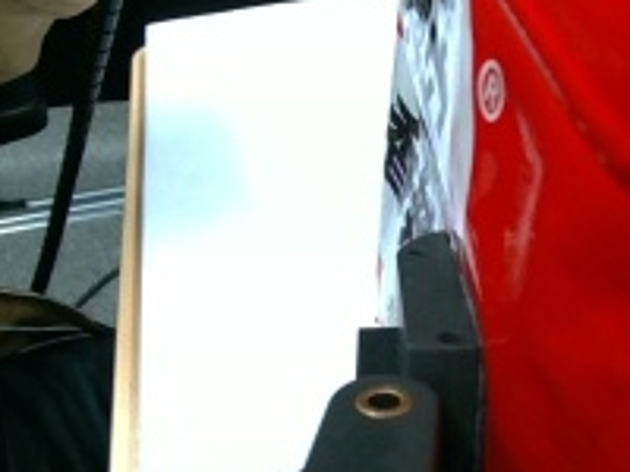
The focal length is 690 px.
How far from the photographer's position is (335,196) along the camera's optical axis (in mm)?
379

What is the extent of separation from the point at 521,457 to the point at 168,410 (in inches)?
9.49

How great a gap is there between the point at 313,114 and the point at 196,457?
0.235 m

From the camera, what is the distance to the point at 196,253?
0.362 m

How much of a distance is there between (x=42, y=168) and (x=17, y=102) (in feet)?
3.914

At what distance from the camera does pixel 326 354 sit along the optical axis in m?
0.304

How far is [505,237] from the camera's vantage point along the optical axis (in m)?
0.077

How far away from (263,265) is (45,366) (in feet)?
0.539

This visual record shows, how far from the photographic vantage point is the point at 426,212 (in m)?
0.117

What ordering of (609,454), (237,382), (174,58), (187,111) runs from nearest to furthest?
1. (609,454)
2. (237,382)
3. (187,111)
4. (174,58)

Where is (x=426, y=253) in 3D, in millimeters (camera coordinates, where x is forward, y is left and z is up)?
(101, -17, -3)

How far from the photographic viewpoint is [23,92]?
453 mm

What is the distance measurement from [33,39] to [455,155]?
31.5cm

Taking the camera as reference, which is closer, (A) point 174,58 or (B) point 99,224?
(A) point 174,58

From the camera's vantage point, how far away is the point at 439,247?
0.336 ft

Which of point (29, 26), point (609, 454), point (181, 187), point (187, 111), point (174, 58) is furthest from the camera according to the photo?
point (174, 58)

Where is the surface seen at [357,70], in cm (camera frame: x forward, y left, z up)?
(47.2, -3.0, 11.4)

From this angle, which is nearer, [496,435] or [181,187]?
[496,435]

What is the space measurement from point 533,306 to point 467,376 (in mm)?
15

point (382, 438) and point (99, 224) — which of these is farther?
point (99, 224)

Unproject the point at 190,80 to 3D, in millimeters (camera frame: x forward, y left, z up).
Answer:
(487, 84, 108)

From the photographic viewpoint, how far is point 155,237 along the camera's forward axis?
0.374 meters

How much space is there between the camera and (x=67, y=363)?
42.7 cm
